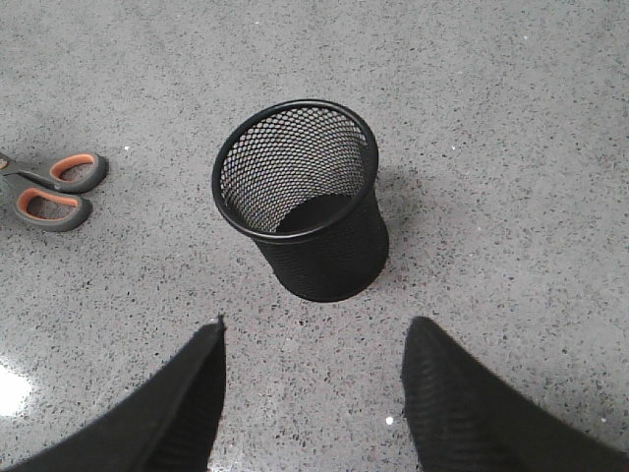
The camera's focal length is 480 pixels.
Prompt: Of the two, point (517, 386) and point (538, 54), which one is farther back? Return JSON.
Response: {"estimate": "point (538, 54)"}

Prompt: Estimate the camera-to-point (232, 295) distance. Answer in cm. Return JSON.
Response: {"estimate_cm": 32.6}

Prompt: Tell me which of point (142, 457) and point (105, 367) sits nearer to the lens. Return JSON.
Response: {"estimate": "point (142, 457)"}

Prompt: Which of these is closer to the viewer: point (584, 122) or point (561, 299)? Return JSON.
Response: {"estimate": "point (561, 299)"}

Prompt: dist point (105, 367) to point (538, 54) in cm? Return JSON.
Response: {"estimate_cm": 38.3}

